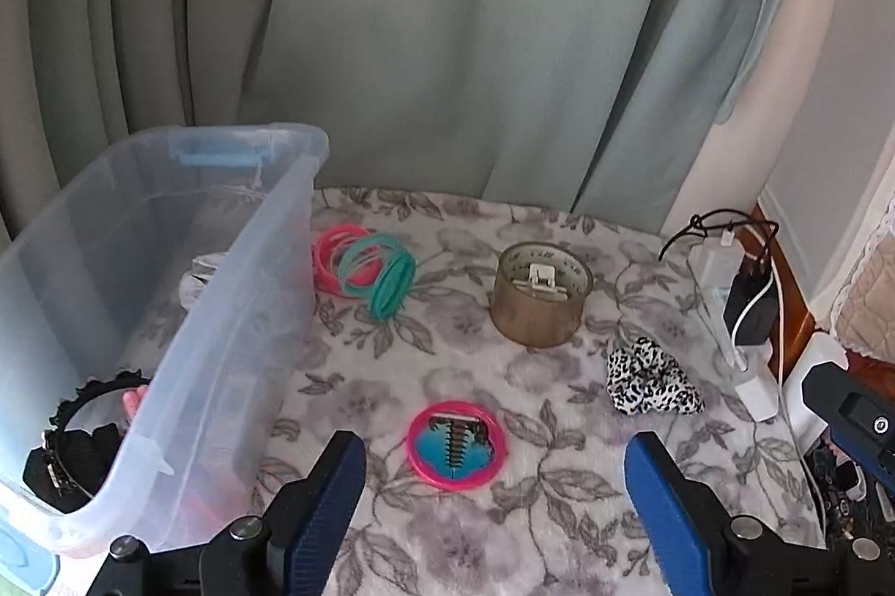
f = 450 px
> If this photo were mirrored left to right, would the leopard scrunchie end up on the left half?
Yes.
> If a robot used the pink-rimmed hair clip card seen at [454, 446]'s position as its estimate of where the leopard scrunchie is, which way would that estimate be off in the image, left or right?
Left.
